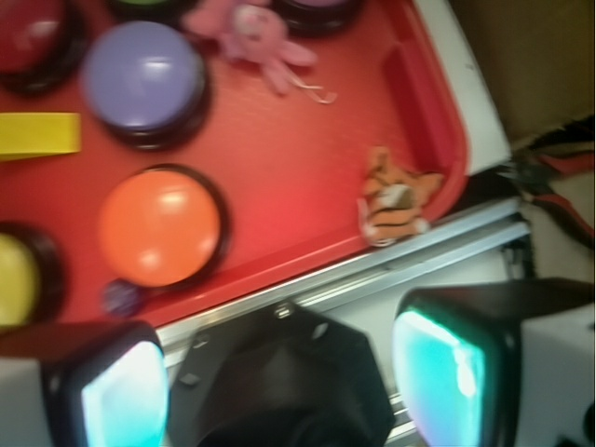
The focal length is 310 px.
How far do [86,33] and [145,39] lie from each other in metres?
0.07

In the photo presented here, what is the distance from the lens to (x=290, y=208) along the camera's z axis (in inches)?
8.76

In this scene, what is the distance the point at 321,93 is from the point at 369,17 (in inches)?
2.85

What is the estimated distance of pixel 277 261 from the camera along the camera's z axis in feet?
0.69

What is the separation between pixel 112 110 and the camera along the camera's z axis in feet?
0.61

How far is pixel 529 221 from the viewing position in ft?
0.69

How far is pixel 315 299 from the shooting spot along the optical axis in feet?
0.68

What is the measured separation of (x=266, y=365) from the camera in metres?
0.17

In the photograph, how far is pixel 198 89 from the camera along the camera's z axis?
0.20 m

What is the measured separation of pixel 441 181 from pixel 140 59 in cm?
21.1

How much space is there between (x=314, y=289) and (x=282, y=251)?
0.04 metres

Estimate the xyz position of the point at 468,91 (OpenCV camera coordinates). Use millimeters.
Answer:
(143, -105, 226)

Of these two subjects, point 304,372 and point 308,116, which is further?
point 308,116

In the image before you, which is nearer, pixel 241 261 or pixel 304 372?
pixel 304 372

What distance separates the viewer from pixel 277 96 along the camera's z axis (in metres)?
0.22

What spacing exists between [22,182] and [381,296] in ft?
0.91

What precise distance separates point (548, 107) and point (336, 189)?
155mm

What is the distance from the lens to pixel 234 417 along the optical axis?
0.432 ft

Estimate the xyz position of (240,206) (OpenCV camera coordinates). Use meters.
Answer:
(-0.030, -0.016, 0.221)

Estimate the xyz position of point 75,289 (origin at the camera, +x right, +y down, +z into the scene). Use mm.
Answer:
(-151, 45, 216)
